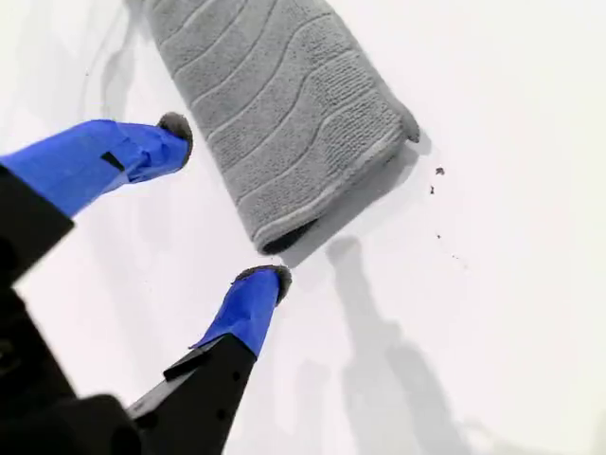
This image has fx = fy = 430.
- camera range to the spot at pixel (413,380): 19 cm
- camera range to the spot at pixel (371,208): 21 cm
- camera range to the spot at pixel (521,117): 17 cm
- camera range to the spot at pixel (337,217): 22 cm
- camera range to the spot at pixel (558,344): 16 cm
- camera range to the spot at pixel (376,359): 20 cm
